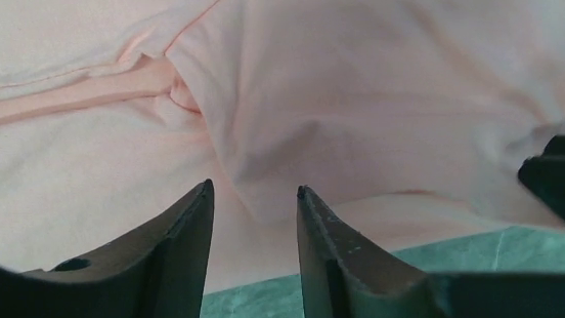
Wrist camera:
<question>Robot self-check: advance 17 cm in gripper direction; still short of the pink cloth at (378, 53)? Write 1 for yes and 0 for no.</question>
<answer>0</answer>
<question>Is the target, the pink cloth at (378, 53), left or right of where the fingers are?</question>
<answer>Right, judging by the image.</answer>
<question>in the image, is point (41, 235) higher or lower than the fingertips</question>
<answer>Point (41, 235) is lower in the image.</answer>
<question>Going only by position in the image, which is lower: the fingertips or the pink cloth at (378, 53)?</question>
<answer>In the image, the fingertips appear lower than the pink cloth at (378, 53).</answer>
